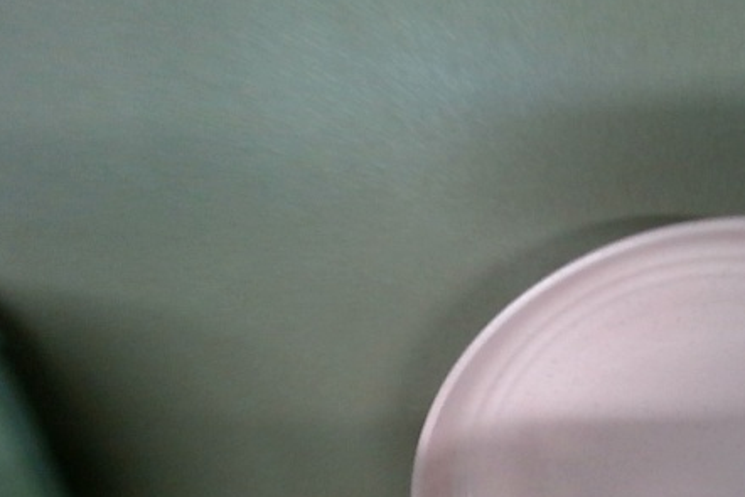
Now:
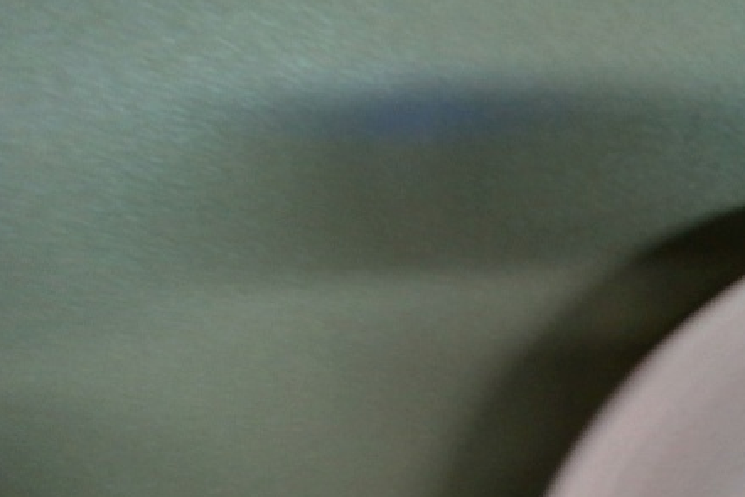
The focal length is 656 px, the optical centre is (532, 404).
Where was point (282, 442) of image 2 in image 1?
[296, 352]
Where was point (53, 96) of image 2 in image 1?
[181, 146]
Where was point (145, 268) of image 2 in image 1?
[224, 242]
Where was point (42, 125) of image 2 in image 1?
[176, 161]
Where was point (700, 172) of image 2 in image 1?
[553, 200]
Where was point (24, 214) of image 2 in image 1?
[165, 209]
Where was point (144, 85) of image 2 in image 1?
[226, 140]
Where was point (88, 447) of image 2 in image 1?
[191, 343]
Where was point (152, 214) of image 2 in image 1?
[228, 211]
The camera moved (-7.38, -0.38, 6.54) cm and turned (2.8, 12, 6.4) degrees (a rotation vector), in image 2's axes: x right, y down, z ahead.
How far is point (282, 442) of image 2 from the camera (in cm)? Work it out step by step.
Same point in image 1: (296, 352)
Lens distortion: small
With the camera's turn undone = (296, 352) rotated by (-2.8, -12, -6.4) degrees = (123, 418)
Parallax in x = 123 − 282 = -159 px
Pixels from centre = 123 − 532 = -409 px
Depth = (focal length × move right − pixels from centre × move ahead) / parallax = (656 × (-7.38) − (-409) × 6.54) / (-159) = (-4841.28 − (-2674.86)) / (-159) = -2166.42 / (-159) = 13.6 cm
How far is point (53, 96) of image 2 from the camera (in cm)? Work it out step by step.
Same point in image 1: (181, 146)
Lens distortion: small
With the camera's turn undone = (181, 146) rotated by (-2.8, -12, -6.4) degrees = (-43, 200)
Parallax in y = 200 − 96 = 104 px
Pixels from centre = 200 − 404 = -204 px
Depth = (focal length × move down − pixels from centre × move ahead) / parallax = (656 × (-0.38) − (-204) × 6.54) / 104 = (-249.28 − (-1334.16)) / 104 = 1084.88 / 104 = 10.4 cm
